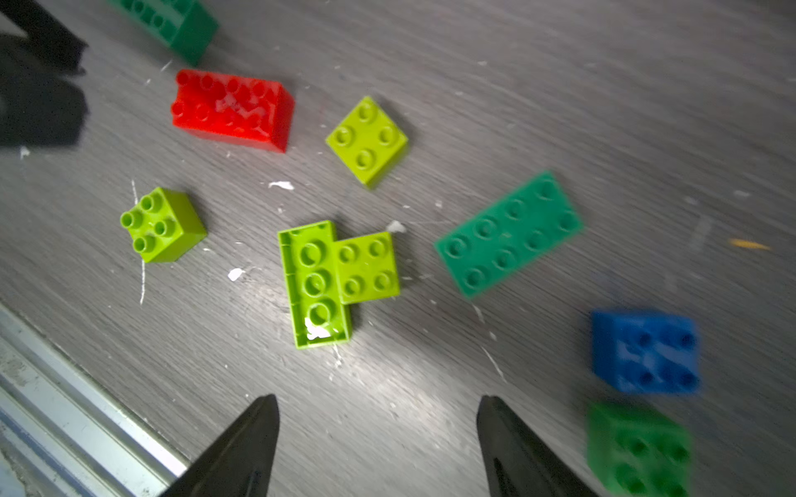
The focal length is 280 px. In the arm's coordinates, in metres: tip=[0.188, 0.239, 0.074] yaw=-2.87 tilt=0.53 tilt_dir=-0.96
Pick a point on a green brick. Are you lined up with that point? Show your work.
Green brick: pixel (637, 447)
Going straight down, the gripper lands at: (407, 348)
Error right in the image ≈ 0.107 m
Error up in the image ≈ -0.031 m
Image right, in the arm's axes = (cos(yaw), sin(yaw)) = (cos(-2.87), sin(-2.87)) = (-0.963, -0.268)
Image up, in the arm's axes = (-sin(yaw), cos(yaw)) = (0.268, -0.963)
Move = error right × image right + error up × image up = 0.107 × (-0.963, -0.268) + (-0.031) × (0.268, -0.963) = (-0.111, 0.001) m
Goal = tip + move = (0.188, 0.239) + (-0.111, 0.001) = (0.077, 0.240) m
Distance to move = √((-0.111)² + 0.001²) = 0.111 m
Lined up (within 0.02 m)? 0.111 ≥ 0.02, so no
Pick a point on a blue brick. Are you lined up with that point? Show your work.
Blue brick: pixel (644, 350)
Going straight down, the gripper lands at: (407, 348)
Error right in the image ≈ 0.107 m
Error up in the image ≈ 0.011 m
Image right, in the arm's axes = (cos(yaw), sin(yaw)) = (cos(-2.87), sin(-2.87)) = (-0.963, -0.268)
Image up, in the arm's axes = (-sin(yaw), cos(yaw)) = (0.268, -0.963)
Move = error right × image right + error up × image up = 0.107 × (-0.963, -0.268) + 0.011 × (0.268, -0.963) = (-0.100, -0.039) m
Goal = tip + move = (0.188, 0.239) + (-0.100, -0.039) = (0.088, 0.200) m
Distance to move = √((-0.100)² + (-0.039)²) = 0.107 m
Lined up (within 0.02 m)? 0.107 ≥ 0.02, so no
